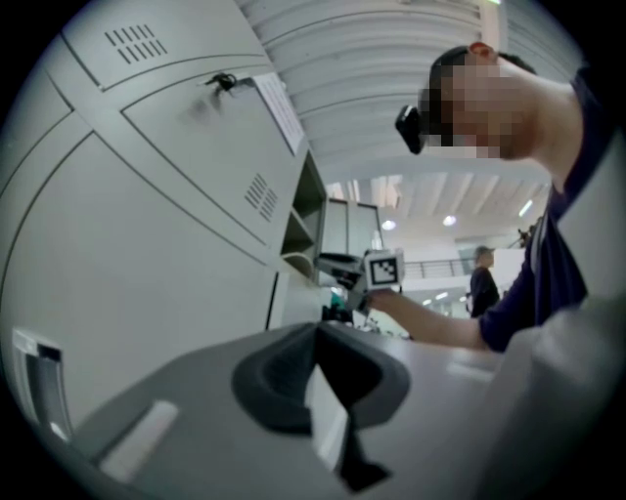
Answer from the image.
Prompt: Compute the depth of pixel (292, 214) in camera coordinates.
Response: about 46.2 centimeters

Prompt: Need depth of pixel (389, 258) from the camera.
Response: about 25.4 centimeters

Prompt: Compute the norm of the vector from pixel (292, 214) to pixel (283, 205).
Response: about 16.3 centimeters

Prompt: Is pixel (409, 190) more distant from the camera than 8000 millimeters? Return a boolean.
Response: false

